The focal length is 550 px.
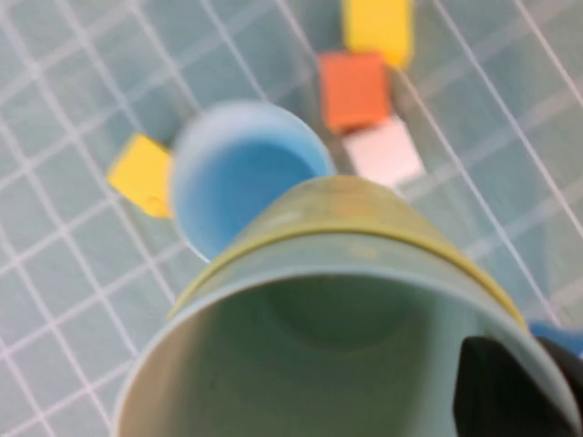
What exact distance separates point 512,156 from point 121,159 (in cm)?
23.3

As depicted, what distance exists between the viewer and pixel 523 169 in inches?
13.23

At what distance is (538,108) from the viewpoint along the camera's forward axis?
33.6cm

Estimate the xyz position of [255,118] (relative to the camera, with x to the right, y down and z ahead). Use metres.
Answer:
(-0.015, -0.055, 0.283)

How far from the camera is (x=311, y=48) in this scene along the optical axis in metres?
0.344

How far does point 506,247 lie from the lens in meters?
0.336

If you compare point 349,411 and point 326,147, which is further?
point 326,147

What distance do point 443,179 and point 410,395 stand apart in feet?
0.682

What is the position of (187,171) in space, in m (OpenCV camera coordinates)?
(-0.046, -0.026, 0.261)

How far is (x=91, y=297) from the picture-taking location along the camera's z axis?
360 millimetres

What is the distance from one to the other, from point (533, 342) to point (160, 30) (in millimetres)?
321

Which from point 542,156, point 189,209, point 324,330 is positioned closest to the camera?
point 324,330

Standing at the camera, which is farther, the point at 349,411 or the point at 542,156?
the point at 542,156

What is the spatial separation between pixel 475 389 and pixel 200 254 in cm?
16.8

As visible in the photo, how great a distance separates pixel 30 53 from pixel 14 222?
11.2cm

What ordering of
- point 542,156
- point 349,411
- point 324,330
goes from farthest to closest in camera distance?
point 542,156 → point 324,330 → point 349,411

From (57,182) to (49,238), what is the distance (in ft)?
0.123

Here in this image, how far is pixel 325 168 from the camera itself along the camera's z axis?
28.7 centimetres

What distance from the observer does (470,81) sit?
13.35 inches

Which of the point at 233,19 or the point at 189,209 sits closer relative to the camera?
the point at 189,209

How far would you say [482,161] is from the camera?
337 millimetres

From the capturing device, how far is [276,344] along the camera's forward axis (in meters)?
0.172

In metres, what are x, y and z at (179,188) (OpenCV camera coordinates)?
(-0.049, -0.017, 0.255)
